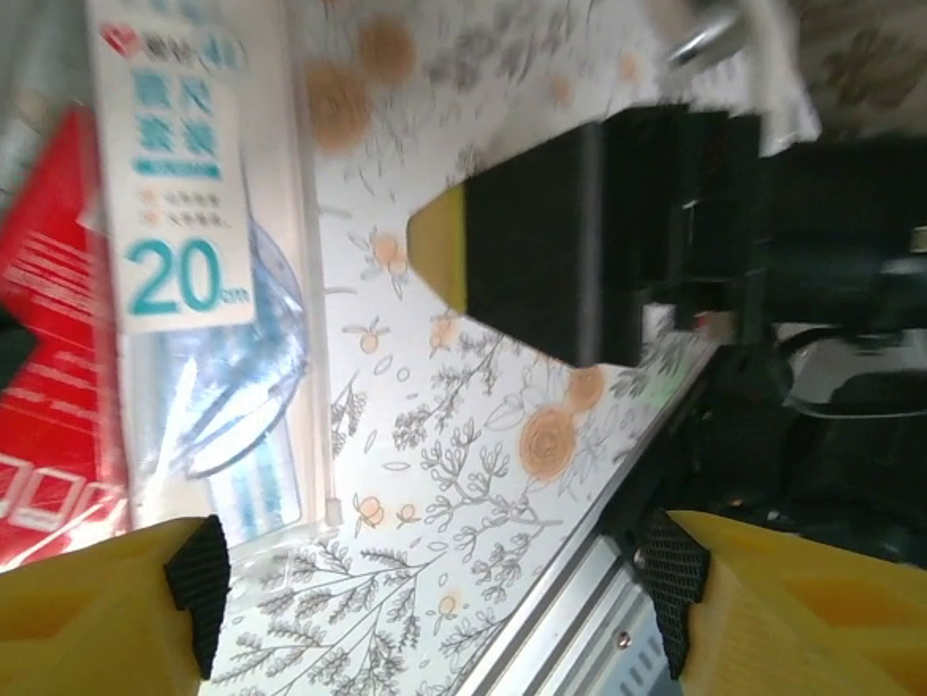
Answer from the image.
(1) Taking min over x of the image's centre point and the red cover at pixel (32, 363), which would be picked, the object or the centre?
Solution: the object
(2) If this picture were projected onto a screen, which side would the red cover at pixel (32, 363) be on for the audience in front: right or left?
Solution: left
